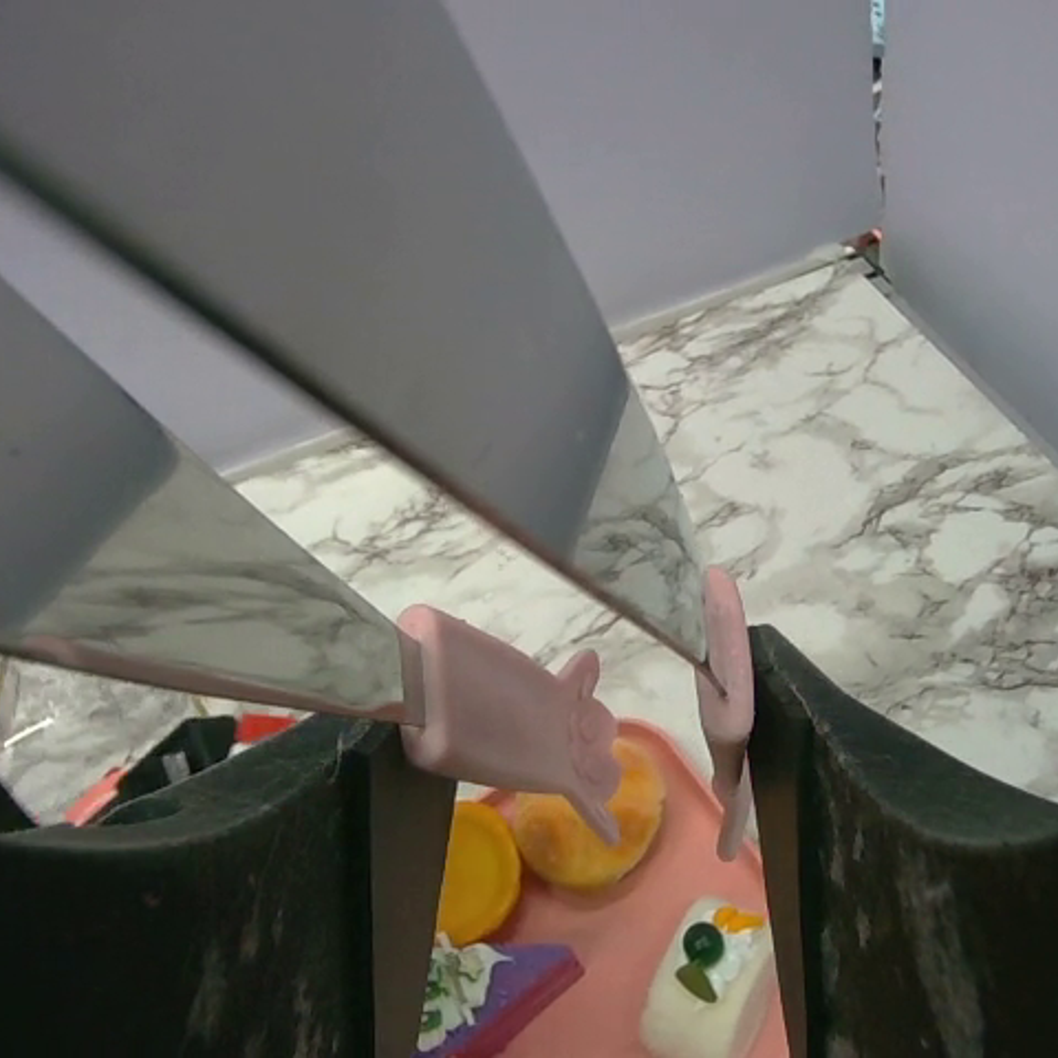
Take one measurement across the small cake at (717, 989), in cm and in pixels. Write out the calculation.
True span ≈ 4.1 cm
Edges: (660, 967), (767, 1009)
Span in the image = √((767 − 660)² + (1009 − 967)²) = 115 px
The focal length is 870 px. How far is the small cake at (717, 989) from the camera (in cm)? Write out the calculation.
Distance from the camera = focal length × true span ÷ span in the image = 870 × 4.1 ÷ 115 = 31.0 cm
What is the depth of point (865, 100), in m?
0.603
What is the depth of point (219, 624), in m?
0.065
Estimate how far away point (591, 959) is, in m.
0.357
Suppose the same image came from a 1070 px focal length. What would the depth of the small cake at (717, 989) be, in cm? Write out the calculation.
Distance from the camera = focal length × true span ÷ span in the image = 1070 × 4.1 ÷ 115 = 38.1 cm
